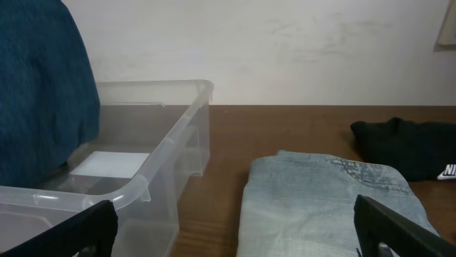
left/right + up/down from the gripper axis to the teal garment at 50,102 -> 224 mm left, then 20 mm down
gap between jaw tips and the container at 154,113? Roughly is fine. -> 372 mm
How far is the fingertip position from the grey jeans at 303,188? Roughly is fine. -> 202 mm
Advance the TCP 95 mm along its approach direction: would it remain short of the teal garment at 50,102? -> yes
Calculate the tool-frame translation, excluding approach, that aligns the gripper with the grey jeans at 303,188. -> 90 mm right, then 107 mm down
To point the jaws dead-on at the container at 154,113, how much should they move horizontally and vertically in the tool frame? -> 138 mm left, then 85 mm down
